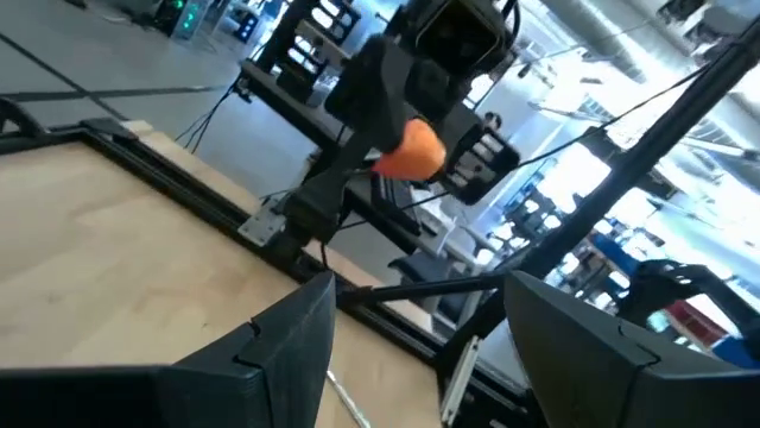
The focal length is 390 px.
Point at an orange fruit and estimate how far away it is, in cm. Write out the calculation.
Location: (411, 150)
Edge pixels: (398, 178), (434, 131)
Size in pixels = √((434 − 398)² + (178 − 131)²) = 59 px
Actual size ≈ 3.0 cm
Depth = focal length × actual size / size in pixels = 390 × 3.0 / 59 = 19.8 cm
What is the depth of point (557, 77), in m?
4.75
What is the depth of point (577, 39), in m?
4.04
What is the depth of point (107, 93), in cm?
252.0
